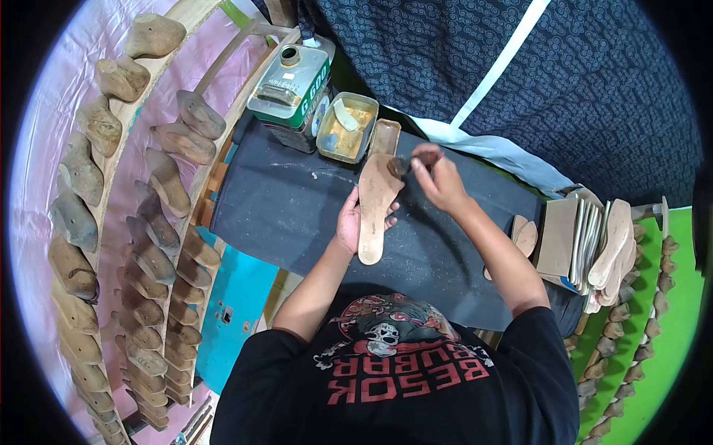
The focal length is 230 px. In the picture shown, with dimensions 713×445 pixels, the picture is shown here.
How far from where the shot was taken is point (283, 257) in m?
0.555

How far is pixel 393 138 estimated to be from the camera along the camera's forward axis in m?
0.574

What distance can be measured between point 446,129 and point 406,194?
26.5 centimetres

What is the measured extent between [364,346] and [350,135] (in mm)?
495

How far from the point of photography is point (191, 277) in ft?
1.615

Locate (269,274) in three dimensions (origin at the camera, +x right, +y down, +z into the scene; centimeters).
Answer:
(-35.2, 20.5, 80.2)

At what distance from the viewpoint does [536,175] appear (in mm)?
758

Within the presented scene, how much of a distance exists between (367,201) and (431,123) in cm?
39.1

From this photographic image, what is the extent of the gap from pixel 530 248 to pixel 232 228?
0.870 m

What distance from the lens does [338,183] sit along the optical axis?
1.986 ft

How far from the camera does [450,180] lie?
0.357 meters

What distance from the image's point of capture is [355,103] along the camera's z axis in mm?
562

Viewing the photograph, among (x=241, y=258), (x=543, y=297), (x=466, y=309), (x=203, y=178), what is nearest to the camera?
(x=543, y=297)

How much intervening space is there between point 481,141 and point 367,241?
23.03 inches

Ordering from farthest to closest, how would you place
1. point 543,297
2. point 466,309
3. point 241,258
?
point 241,258, point 466,309, point 543,297

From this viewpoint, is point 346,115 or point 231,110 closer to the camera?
point 231,110

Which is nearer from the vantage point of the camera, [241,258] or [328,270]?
[328,270]

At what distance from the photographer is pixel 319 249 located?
571mm

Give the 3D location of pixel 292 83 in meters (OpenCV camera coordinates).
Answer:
(-0.126, -0.247, 0.347)

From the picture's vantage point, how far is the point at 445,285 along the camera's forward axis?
571mm

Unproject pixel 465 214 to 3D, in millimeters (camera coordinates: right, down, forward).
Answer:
(184, -11, 378)

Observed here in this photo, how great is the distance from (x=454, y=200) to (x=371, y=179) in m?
0.179

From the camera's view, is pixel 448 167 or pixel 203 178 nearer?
pixel 448 167
